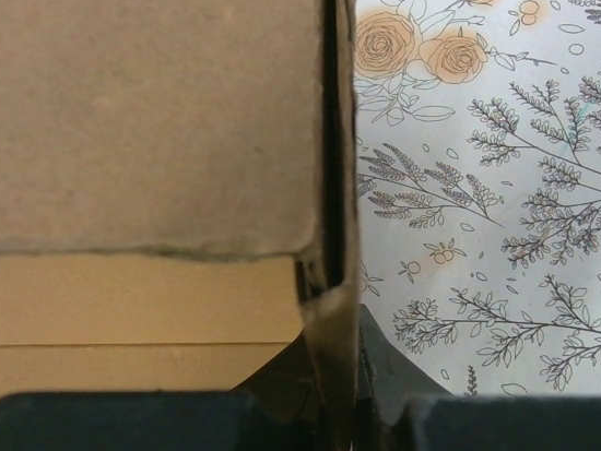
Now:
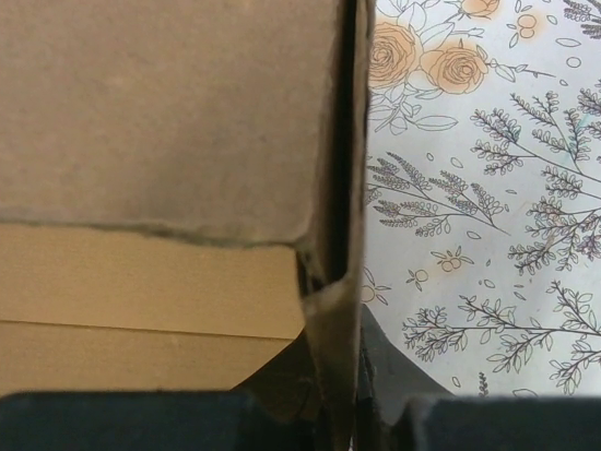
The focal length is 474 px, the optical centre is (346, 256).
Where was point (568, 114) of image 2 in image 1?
[569, 103]
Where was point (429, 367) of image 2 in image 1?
[420, 360]
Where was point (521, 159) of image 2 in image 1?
[518, 150]
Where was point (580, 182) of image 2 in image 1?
[578, 174]
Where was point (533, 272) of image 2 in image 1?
[527, 265]
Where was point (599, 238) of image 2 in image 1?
[596, 231]
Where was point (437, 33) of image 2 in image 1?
[437, 21]
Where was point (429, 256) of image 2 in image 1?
[422, 248]
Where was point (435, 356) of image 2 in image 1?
[425, 348]
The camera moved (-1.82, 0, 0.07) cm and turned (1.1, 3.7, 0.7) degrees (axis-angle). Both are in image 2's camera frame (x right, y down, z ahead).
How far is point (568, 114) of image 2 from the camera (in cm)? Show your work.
In image 1: (569, 103)
Lens distortion: small
Corrected for the turn = (569, 103) rotated by (-1.1, -3.7, -0.7) degrees = (530, 115)
Parallax in x = 530 - 568 = -38 px
Pixels from centre = 530 - 346 = 184 px
Depth = (focal length * move right - pixels from centre * move ahead) / parallax = (474 * (-1.82) - 184 * 0.07) / (-38) = (-862.68 - 12.88) / (-38) = -875.56 / (-38) = 23.0 cm
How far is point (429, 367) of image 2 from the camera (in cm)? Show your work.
In image 1: (420, 360)
Lens distortion: small
Corrected for the turn = (420, 360) rotated by (-1.1, -3.7, -0.7) degrees = (390, 368)
Parallax in x = 390 - 429 = -39 px
Pixels from centre = 390 - 346 = 44 px
Depth = (focal length * move right - pixels from centre * move ahead) / parallax = (474 * (-1.82) - 44 * 0.07) / (-39) = (-862.68 - 3.08) / (-39) = -865.76 / (-39) = 22.2 cm
